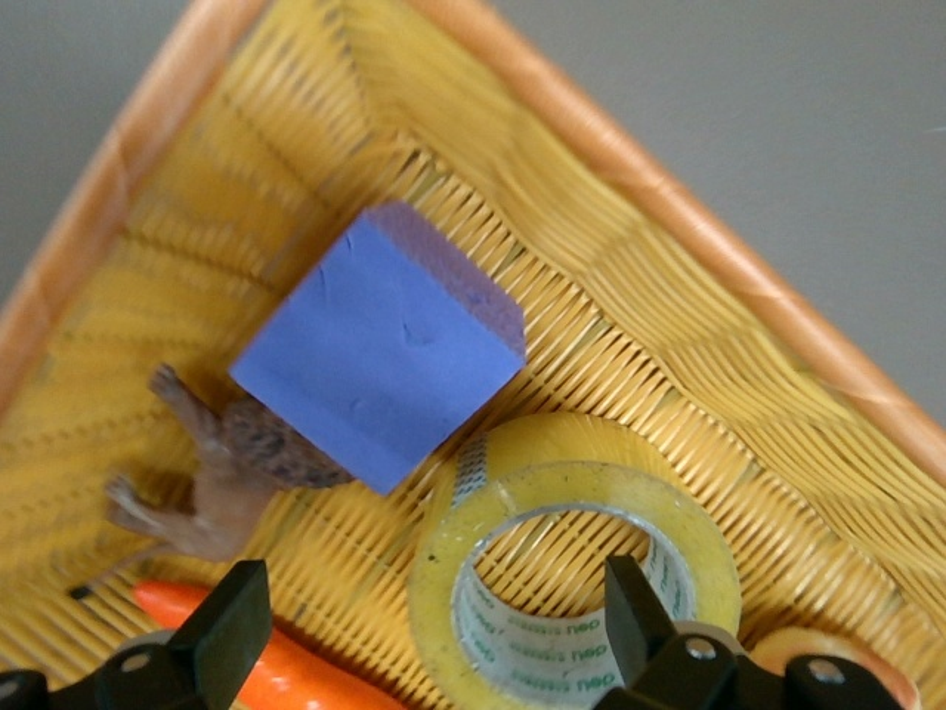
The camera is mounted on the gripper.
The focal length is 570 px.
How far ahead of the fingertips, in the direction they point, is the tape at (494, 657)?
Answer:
Roughly 43 mm.
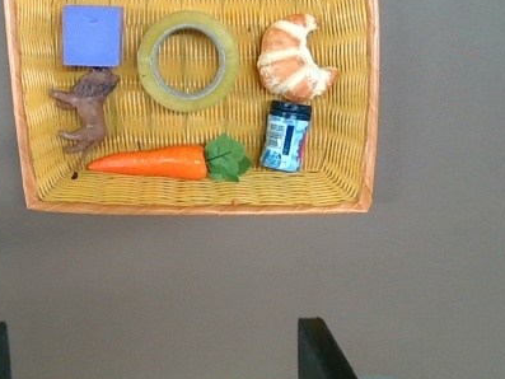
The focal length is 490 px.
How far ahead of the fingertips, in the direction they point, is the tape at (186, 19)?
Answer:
Roughly 411 mm.
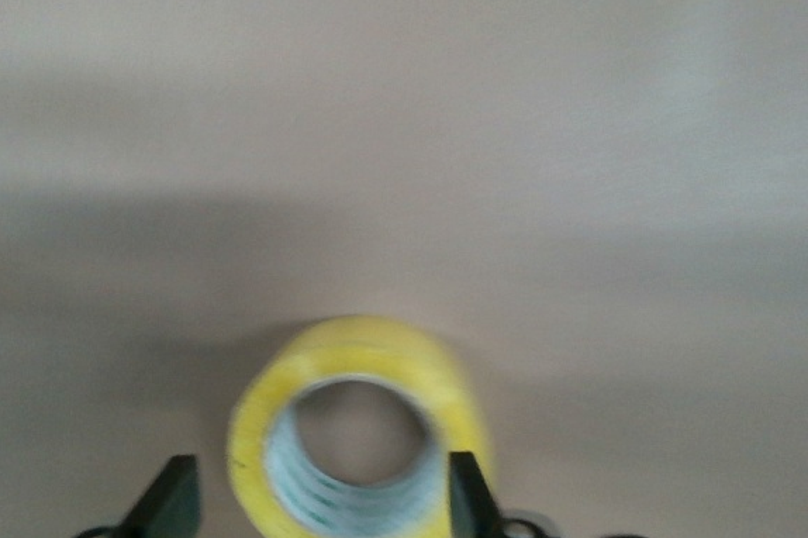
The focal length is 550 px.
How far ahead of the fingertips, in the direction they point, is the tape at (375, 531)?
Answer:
Roughly 76 mm.
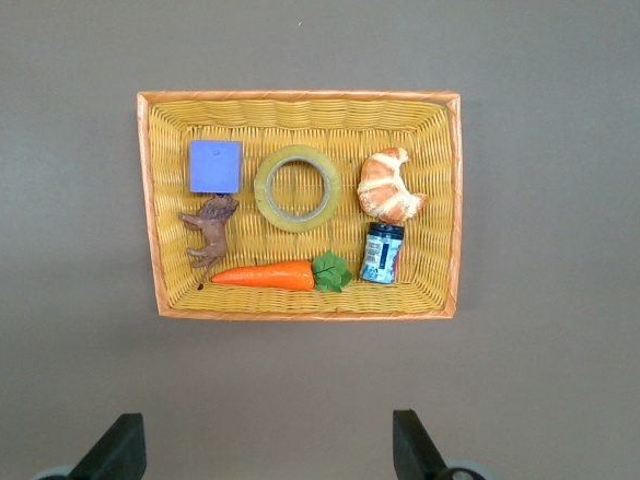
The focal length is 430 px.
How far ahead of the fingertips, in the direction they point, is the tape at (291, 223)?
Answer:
Roughly 422 mm.
